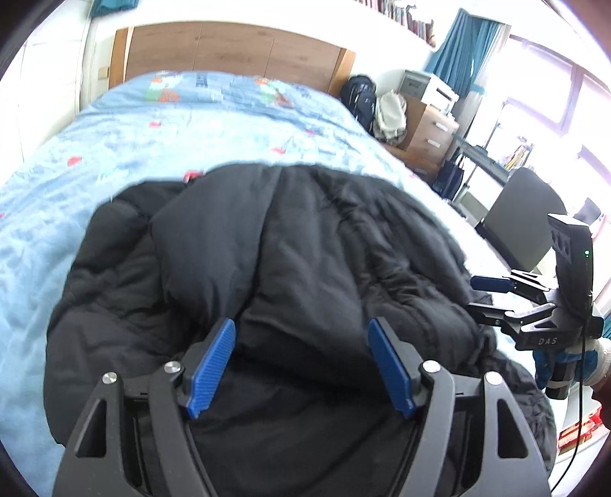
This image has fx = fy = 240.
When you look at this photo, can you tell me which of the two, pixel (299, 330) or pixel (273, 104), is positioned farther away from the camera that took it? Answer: pixel (273, 104)
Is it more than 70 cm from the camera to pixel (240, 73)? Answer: yes
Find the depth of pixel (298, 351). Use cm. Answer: 11.1
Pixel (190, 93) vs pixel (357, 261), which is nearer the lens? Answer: pixel (357, 261)
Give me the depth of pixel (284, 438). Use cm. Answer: 8.7
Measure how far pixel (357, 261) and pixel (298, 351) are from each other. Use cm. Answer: 8.1
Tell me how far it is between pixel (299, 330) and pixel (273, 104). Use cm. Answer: 107.9
